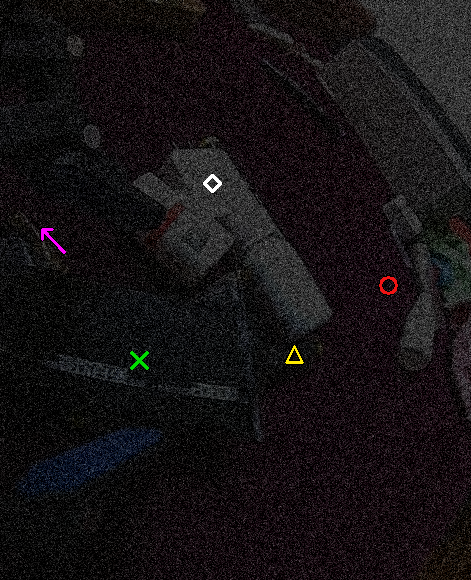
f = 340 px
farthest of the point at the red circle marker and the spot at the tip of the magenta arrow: point at the red circle marker
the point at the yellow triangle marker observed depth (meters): 0.184
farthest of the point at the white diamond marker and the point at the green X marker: point at the white diamond marker
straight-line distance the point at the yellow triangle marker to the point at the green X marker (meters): 0.100
